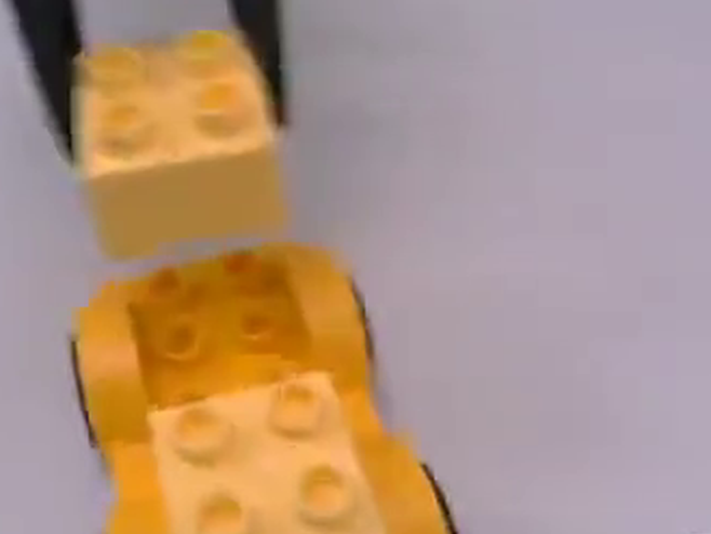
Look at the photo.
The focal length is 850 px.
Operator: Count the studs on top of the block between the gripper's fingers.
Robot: There are four studs on top of that block.
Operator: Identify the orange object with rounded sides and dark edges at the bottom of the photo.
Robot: It looks like a toy vehicle base made for building blocks.
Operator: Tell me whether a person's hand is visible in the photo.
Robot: No, there is no person's hand in view.
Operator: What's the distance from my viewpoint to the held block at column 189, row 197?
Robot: Around 0.140 m
